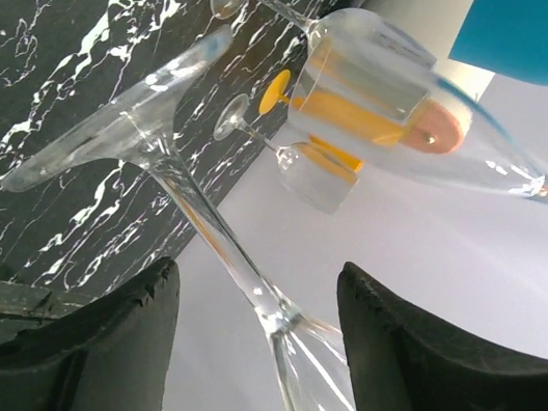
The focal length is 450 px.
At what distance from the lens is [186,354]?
794mm

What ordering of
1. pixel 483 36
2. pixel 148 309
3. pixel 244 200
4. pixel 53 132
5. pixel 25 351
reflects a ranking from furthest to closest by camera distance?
pixel 244 200, pixel 53 132, pixel 483 36, pixel 148 309, pixel 25 351

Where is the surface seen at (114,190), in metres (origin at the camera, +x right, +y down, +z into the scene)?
(-0.153, -0.014, 0.428)

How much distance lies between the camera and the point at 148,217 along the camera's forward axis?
0.544 m

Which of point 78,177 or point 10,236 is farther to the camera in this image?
point 78,177

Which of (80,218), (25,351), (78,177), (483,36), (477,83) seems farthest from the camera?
(477,83)

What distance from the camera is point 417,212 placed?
34.35 inches

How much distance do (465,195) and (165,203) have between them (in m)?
0.602

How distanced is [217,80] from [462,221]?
1.970ft

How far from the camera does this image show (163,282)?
121 millimetres

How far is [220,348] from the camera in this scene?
79.6cm

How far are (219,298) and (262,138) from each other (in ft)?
0.983

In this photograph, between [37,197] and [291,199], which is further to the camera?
[291,199]

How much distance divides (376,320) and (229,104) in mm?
477

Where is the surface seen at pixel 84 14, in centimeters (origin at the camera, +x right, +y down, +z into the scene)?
(-11.1, -11.2, 26.1)

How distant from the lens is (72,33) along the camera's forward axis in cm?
26.2

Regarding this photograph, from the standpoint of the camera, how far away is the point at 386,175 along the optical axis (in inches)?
35.10

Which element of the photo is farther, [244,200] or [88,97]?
[244,200]

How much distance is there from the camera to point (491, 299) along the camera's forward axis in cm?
82.5

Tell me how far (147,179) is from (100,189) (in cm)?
8.0

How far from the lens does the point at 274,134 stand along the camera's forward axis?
814mm

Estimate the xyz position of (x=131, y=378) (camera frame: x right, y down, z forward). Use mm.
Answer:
(-30, 37, 93)

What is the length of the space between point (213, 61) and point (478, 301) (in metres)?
0.665
